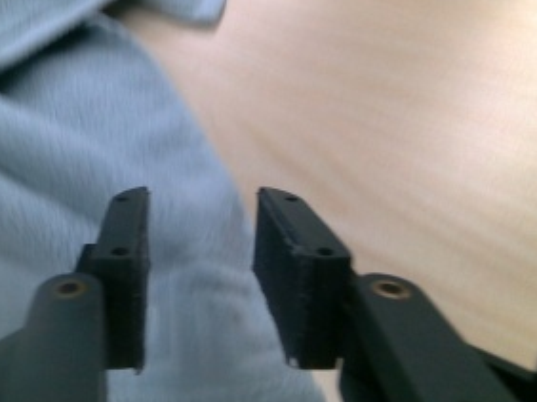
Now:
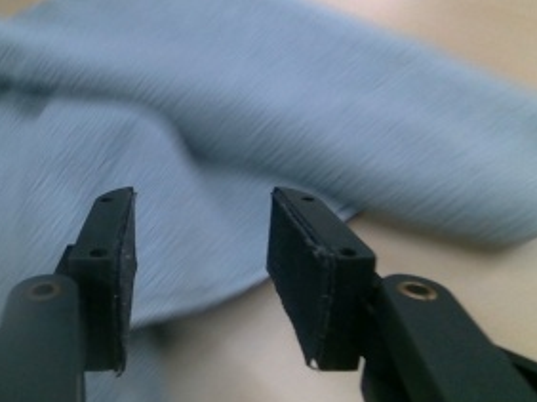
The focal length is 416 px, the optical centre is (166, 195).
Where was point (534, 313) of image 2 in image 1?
[331, 87]
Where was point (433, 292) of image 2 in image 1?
on the gripper
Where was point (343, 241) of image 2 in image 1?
on the gripper
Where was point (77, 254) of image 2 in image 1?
on the gripper
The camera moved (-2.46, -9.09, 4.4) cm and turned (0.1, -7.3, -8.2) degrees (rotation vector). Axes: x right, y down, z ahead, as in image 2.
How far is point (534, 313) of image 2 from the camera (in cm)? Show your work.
Match in image 1: (331, 87)
Lens distortion: small
Corrected for the turn = (331, 87) rotated by (-0.1, 7.3, 8.2) degrees = (411, 111)
Parallax in y = 111 - 313 = -202 px
Pixels from centre = 111 - 195 = -84 px
Depth = (focal length * move down - pixels from centre * move ahead) / parallax = (416 * (-9.09) - (-84) * 4.4) / (-202) = (-3781.44 - (-369.6)) / (-202) = -3411.84 / (-202) = 16.9 cm
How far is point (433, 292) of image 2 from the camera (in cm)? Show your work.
Match in image 1: it moves with the camera, so can't triangulate
Depth ≈ 6.7 cm
